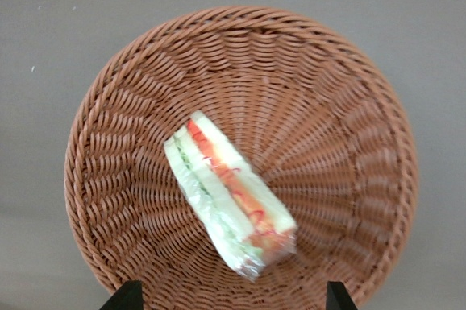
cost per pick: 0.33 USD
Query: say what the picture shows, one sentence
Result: A wrapped sandwich lies in a round brown woven basket on a grey surface.
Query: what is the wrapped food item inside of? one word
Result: Basket
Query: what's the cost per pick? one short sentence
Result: The cost per pick is 0.33 USD.
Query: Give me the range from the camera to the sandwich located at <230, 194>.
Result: approximately 0.213 meters
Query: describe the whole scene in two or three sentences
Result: A round, reddish-brown woven basket sits on a plain grey surface, seen from above. Inside it is a sandwich in clear wrapping, with white bread and red and green filling. Two dark gripper tips show at the bottom edge of the image.
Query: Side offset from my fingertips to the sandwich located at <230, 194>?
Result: left 0.008 meters
